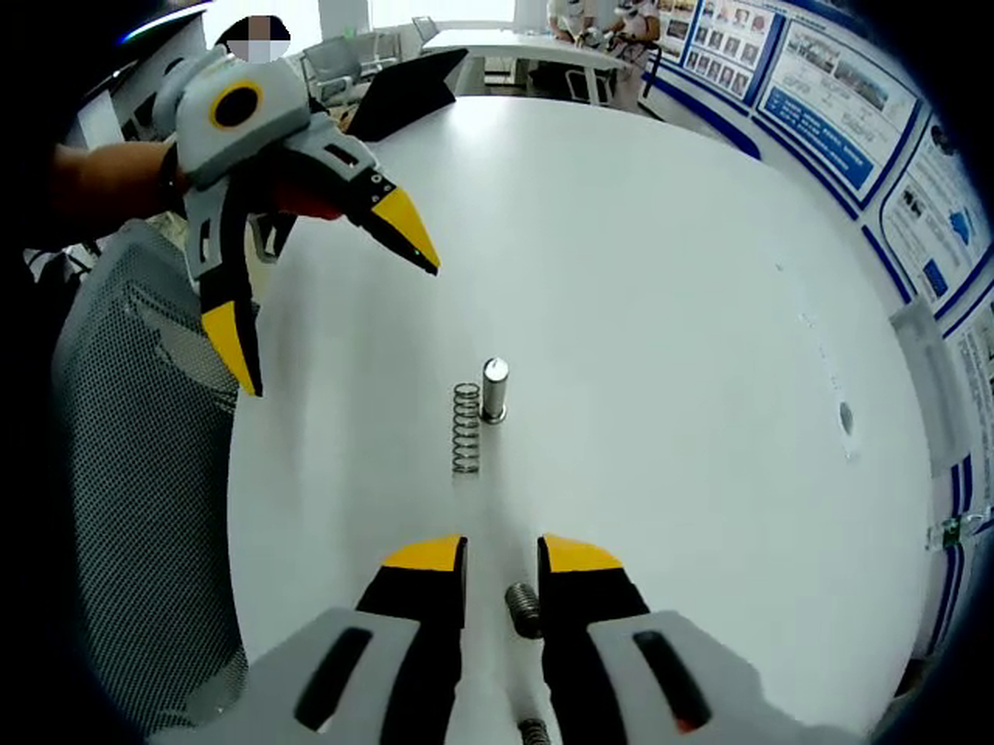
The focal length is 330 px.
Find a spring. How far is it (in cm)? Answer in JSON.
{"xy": [468, 391], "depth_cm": 19.9}
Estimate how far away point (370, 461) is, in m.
0.180
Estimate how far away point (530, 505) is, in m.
0.176
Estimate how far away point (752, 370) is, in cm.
22.6
